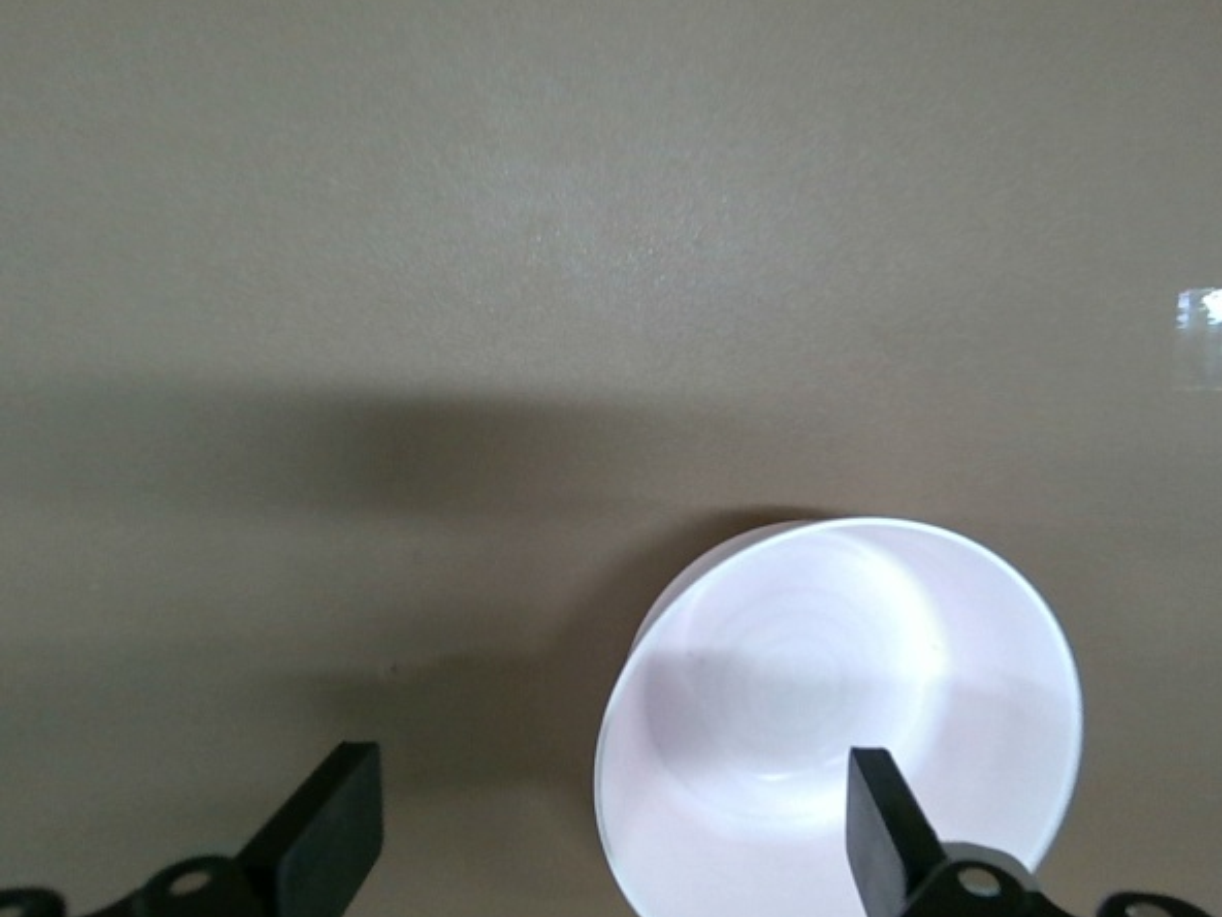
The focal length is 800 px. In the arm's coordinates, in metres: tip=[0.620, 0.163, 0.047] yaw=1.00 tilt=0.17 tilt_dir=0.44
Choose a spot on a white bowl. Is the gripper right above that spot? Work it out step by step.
White bowl: pixel (814, 639)
Going straight down, the gripper lands at: (598, 647)
Offset right in the picture ≈ 0.062 m
Offset up in the picture ≈ -0.002 m
Picture right, in the arm's axes = (cos(yaw), sin(yaw)) = (cos(1.00), sin(1.00)) = (0.540, 0.841)
Picture up, in the arm's axes = (-sin(yaw), cos(yaw)) = (-0.841, 0.540)
Move = offset right * picture right + offset up * picture up = 0.062 * (0.540, 0.841) + (-0.002) * (-0.841, 0.540) = (0.035, 0.051) m
Target = tip + move = (0.620, 0.163) + (0.035, 0.051) = (0.655, 0.214) m
Distance to move = sqrt(0.035^2 + 0.051^2) = 0.062 m
Lined up (within 0.02 m)? 0.062 >= 0.02, so no
